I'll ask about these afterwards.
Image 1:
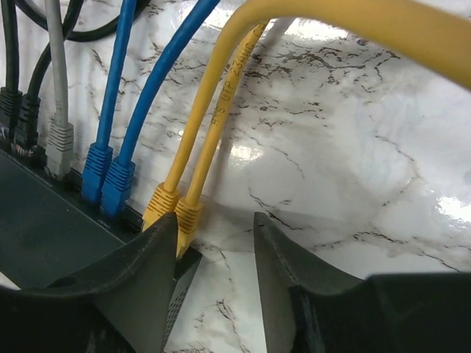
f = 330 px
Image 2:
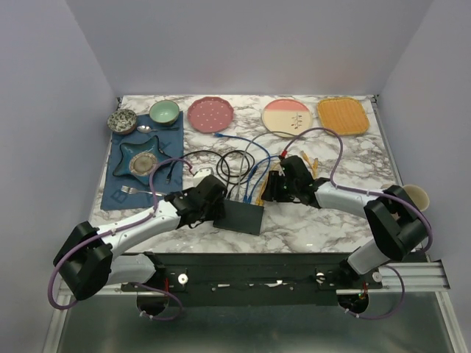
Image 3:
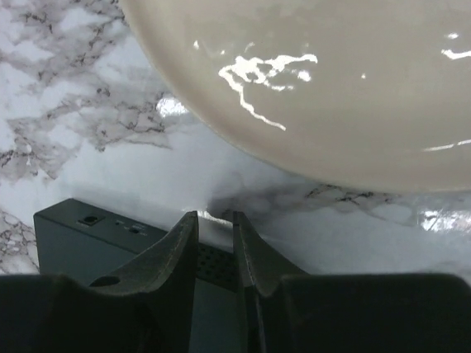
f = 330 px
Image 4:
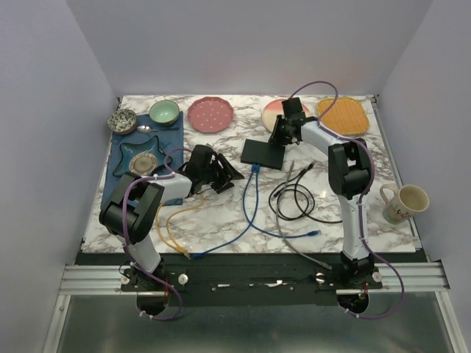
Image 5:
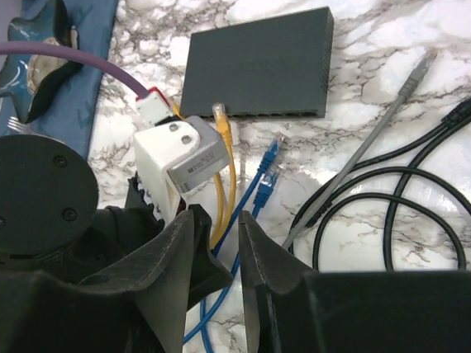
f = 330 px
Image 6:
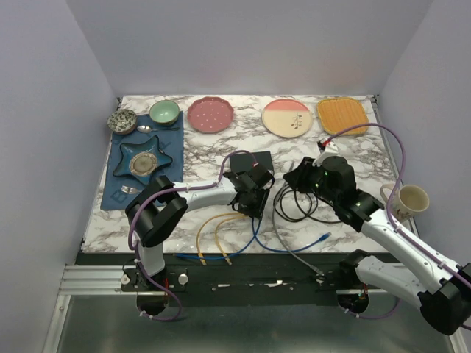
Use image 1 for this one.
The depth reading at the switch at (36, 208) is 188 mm.
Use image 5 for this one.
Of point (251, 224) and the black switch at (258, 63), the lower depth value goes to point (251, 224).
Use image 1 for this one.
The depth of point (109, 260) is 90 mm.
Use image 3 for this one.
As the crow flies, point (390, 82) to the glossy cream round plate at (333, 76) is 18 mm.
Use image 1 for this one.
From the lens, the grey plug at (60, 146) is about 176 mm away.
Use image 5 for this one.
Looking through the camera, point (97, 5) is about 502 mm away.
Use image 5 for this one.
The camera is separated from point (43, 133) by 520 mm.
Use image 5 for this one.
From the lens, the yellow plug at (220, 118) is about 329 mm away.
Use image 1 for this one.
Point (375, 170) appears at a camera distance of 127 mm.
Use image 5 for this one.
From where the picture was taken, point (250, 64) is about 329 mm away.
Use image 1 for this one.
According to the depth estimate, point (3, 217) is 207 mm from the camera.
